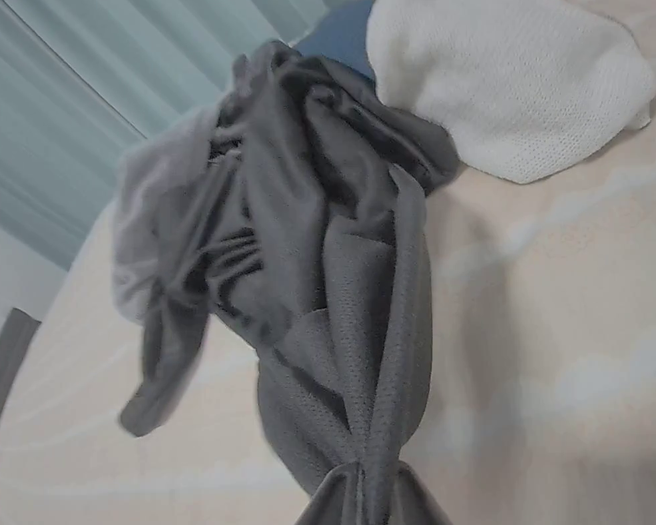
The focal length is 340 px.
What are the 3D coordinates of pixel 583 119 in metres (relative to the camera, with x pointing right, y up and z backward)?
(0.119, 0.070, -0.131)

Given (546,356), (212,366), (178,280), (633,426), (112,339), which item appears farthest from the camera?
(112,339)

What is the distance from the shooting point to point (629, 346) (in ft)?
0.29

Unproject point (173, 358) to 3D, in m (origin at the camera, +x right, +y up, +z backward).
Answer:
(-0.116, -0.070, -0.240)

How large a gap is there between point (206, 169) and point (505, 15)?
0.975 feet

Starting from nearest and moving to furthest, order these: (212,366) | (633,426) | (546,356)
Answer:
(633,426) → (546,356) → (212,366)

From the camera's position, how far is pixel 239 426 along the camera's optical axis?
0.599 ft

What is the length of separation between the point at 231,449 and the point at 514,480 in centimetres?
14.9

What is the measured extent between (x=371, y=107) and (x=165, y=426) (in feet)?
0.84

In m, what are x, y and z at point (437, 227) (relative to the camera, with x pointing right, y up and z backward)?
(0.058, 0.019, -0.177)

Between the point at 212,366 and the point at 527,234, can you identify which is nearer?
the point at 527,234

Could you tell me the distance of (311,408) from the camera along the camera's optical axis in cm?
11.1

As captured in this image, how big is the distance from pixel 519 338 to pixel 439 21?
5.76 inches

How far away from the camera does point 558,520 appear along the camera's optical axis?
0.07 meters

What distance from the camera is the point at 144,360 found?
0.845ft

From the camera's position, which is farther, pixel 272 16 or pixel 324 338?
pixel 272 16

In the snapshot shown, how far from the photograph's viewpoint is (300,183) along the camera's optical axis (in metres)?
0.16

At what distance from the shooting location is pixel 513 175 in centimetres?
16.0

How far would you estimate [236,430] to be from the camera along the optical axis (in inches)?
7.19

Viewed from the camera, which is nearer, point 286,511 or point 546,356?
point 546,356

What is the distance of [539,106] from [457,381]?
131mm

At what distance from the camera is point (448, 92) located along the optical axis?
161 millimetres
